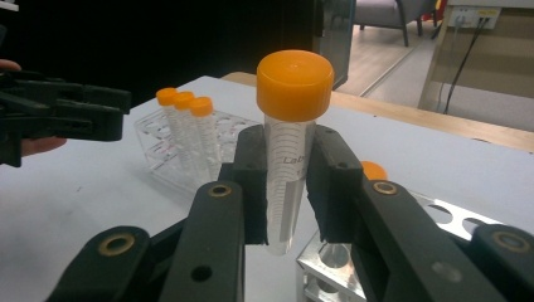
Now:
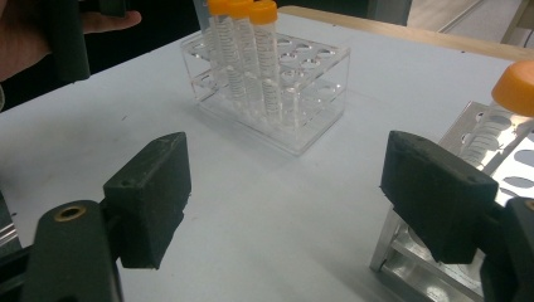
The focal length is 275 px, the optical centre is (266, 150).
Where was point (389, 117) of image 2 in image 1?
hidden
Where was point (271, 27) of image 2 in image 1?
[208, 118]
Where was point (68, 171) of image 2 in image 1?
[17, 249]
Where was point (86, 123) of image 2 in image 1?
[38, 197]
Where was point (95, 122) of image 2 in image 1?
[48, 195]
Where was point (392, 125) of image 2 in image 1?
hidden
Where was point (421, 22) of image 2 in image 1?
[359, 74]
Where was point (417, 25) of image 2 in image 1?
[355, 78]
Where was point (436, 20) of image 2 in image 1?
[371, 73]
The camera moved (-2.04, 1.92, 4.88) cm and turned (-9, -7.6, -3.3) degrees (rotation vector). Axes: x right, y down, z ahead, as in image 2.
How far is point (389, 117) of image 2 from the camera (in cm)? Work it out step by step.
In image 1: hidden, so can't triangulate
Depth by eye ≈ 28.1 cm
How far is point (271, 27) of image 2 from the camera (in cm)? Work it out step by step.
In image 1: (208, 118)
Lens distortion: small
Without the rotation = (208, 118) rotated by (9, 7.6, 3.3) degrees = (247, 72)
Disparity in y = 72 − 27 = 45 px
Pixels from centre = 72 − 150 = -78 px
Depth = (focal length × move down − pixels from centre × move ahead) / disparity = (275 × 1.92 − (-78) × 4.88) / 45 = (528 − (-380.64)) / 45 = 908.64 / 45 = 20.2 cm
